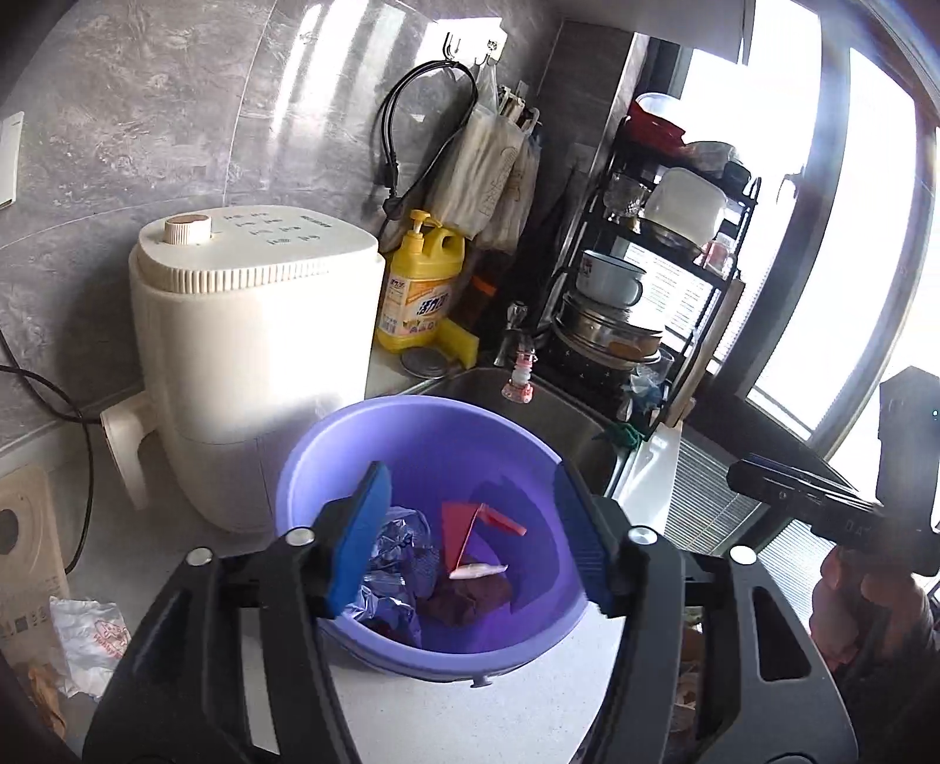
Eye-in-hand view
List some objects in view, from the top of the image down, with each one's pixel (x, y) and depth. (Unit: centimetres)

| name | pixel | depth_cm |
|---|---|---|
| black dish rack | [644, 164] | 56.5 |
| white plastic bag | [466, 191] | 52.8 |
| white plastic bag | [503, 231] | 64.2 |
| yellow detergent bottle | [424, 270] | 54.8 |
| white air fryer | [254, 325] | 18.6 |
| stainless steel pot | [607, 330] | 61.0 |
| metal faucet | [513, 337] | 64.7 |
| yellow sponge | [455, 341] | 65.4 |
| stainless steel pot | [586, 351] | 64.6 |
| purple plastic bucket | [435, 451] | 28.6 |
| crumpled purple plastic bag | [404, 563] | 25.3 |

